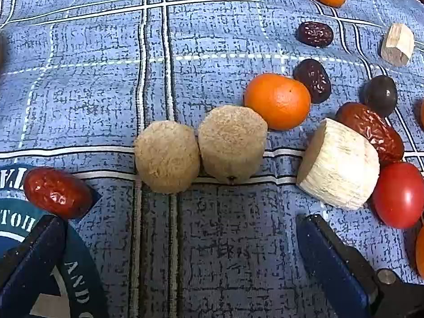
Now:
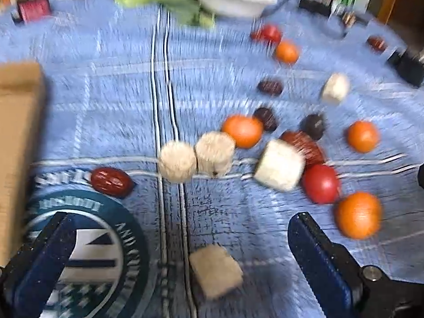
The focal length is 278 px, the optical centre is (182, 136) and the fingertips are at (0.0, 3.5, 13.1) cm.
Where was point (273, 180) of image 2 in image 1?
[329, 188]
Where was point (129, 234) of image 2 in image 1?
[82, 284]
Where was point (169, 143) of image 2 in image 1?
[157, 122]
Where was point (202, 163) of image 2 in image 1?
[209, 159]
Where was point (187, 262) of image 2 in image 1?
out of view
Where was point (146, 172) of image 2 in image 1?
[117, 172]
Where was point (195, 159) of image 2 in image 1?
[198, 152]
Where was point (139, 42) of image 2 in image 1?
out of view
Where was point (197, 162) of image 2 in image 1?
[201, 156]
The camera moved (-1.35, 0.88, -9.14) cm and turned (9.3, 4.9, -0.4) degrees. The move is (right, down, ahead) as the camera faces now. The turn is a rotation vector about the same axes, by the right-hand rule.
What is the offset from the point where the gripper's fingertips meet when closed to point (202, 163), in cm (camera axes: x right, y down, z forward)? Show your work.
In image 1: (209, 159)
Lens distortion: small
Without the rotation = (209, 159) rotated by (-9.3, -4.9, 0.4) degrees = (185, 205)
Shift in y = 205 − 163 = 42 px
Pixels from centre = 205 − 136 = 69 px
Depth = (focal length × move down − pixels from centre × move ahead) / shift = (278 × 0.88 − 69 × (-9.14)) / 42 = (244.64 − (-630.66)) / 42 = 875.3 / 42 = 20.8 cm
Right of the camera = (x − centre x) × depth / focal length = (202 − 182) × 20.8 / 278 = 1.5 cm
Down from the camera = (y − centre y) × depth / focal length = (163 − 136) × 20.8 / 278 = 2.0 cm
Offset = (right, down, depth) − fingertips = (1.5, 2.0, 20.8) − (0.0, 3.5, 13.1) = (1.5, -1.5, 7.7) cm
Would the fingertips close on that exact spot? no
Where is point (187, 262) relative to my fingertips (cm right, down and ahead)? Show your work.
In image 1: out of view, so can't triangulate
Depth by eye ≈ 16.1 cm
Right of the camera ≈ 0.3 cm
Down from the camera ≈ 7.9 cm
Offset = (right, down, depth) − fingertips = (0.3, 7.9, 16.1) − (0.0, 3.5, 13.1) = (0.3, 4.4, 3.0) cm
Would the fingertips close on that exact spot? no
